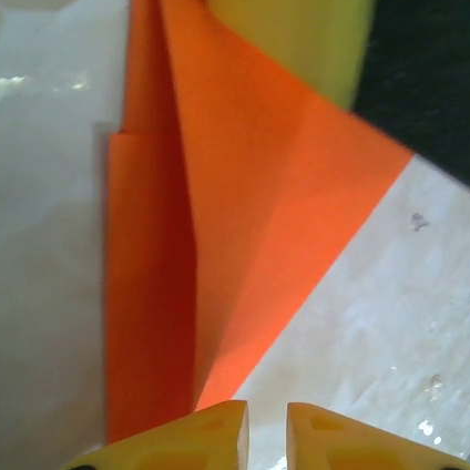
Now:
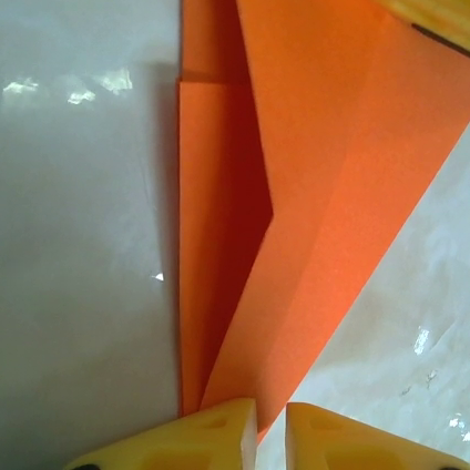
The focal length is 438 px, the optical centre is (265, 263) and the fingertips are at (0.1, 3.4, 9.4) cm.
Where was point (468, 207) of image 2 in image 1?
[387, 283]
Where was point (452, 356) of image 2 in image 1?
[376, 409]
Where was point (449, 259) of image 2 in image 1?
[368, 329]
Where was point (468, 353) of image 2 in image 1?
[393, 404]
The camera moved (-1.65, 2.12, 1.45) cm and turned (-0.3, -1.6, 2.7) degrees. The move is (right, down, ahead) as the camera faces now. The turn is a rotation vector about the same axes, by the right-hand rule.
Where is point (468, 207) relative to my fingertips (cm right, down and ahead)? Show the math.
Match in image 1: (387, 283)
Lens distortion: small
With the camera's turn undone = (387, 283) rotated by (0.3, 1.6, -2.7) degrees = (401, 275)
Shift in y = 275 − 207 = 68 px
Pixels from centre = 275 − 263 = 12 px
Depth = (focal length × move down − pixels from centre × move ahead) ÷ shift = (438 × 2.12 − 12 × 1.45) ÷ 68 = (928.56 − 17.4) ÷ 68 = 911.16 ÷ 68 = 13.4 cm
Right of the camera = (x − centre x) × depth ÷ focal length = (468 − 265) × 13.4 ÷ 438 = 6.2 cm
Down from the camera = (y − centre y) × depth ÷ focal length = (207 − 263) × 13.4 ÷ 438 = -1.7 cm
Offset = (right, down, depth) − fingertips = (6.2, -1.7, 13.4) − (0.1, 3.4, 9.4) = (6.1, -5.1, 4.0) cm
Is that point where the fingertips would close? no
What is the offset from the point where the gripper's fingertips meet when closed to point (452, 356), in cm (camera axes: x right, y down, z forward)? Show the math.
Match in image 1: (376, 409)
Lens distortion: small
With the camera's turn undone = (376, 409) rotated by (0.3, 1.6, -2.7) degrees = (396, 402)
Shift in x = 396 − 452 = -56 px
Pixels from centre = 396 − 265 = 131 px
Depth = (focal length × move right − pixels from centre × move ahead) ÷ shift = (438 × (-1.65) − 131 × 1.45) ÷ (-56) = (-722.7 − 189.95) ÷ (-56) = -912.65 ÷ (-56) = 16.3 cm
Right of the camera = (x − centre x) × depth ÷ focal length = (452 − 265) × 16.3 ÷ 438 = 7.0 cm
Down from the camera = (y − centre y) × depth ÷ focal length = (356 − 263) × 16.3 ÷ 438 = 3.5 cm
Offset = (right, down, depth) − fingertips = (7.0, 3.5, 16.3) − (0.1, 3.4, 9.4) = (6.9, 0.1, 6.9) cm
Is that point where the fingertips would close? no
